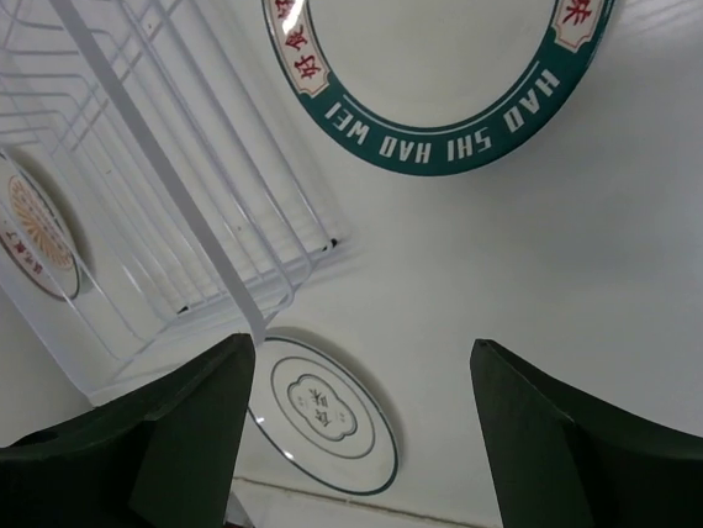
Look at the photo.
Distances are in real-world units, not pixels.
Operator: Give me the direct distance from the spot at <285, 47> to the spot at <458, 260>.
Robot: 0.165 m
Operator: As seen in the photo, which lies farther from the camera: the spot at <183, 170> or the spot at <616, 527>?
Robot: the spot at <183, 170>
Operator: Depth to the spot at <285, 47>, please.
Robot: 0.293 m
